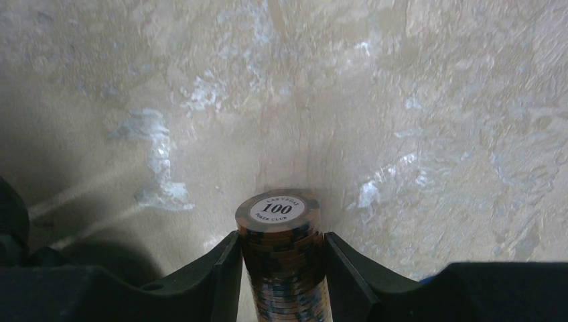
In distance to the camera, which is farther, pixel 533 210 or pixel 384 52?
pixel 533 210

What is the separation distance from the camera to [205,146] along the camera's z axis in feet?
0.503

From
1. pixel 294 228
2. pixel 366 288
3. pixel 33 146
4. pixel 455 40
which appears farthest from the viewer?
pixel 33 146

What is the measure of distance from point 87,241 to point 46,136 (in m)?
0.064

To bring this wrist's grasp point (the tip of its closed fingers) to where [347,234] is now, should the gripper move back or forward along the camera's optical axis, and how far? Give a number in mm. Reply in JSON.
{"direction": "forward", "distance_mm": 19}

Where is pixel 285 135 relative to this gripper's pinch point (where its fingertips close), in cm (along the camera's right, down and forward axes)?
(0.1, -5.1, 0.4)

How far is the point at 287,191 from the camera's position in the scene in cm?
15.2

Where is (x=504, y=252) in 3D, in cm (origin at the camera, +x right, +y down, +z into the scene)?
(12.5, 5.1, 16.6)

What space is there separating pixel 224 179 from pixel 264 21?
82 mm

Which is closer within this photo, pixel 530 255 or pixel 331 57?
pixel 331 57

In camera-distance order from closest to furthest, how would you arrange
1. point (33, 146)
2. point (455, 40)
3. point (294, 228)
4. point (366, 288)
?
1. point (366, 288)
2. point (294, 228)
3. point (455, 40)
4. point (33, 146)

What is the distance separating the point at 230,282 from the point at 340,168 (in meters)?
0.080

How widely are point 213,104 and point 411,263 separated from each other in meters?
0.143

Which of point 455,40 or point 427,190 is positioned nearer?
point 455,40

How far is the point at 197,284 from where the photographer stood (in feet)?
0.240

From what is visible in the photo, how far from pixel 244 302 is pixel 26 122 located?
0.159 meters

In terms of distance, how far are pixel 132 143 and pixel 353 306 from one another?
134 millimetres

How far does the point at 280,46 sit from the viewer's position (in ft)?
0.454

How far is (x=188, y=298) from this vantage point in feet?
0.206

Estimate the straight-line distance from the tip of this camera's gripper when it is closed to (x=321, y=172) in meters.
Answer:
0.039

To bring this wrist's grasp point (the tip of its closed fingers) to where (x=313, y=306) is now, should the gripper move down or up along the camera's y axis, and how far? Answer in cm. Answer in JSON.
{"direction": "down", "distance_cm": 2.7}

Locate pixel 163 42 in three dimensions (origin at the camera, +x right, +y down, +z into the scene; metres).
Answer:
(-0.060, -0.059, 0.139)

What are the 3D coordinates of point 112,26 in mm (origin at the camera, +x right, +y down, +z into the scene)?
(-85, -66, 138)

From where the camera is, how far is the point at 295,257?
0.118 metres

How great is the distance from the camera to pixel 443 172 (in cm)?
15.3

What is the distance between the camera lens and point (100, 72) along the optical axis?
144mm

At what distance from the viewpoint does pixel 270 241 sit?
4.53 inches
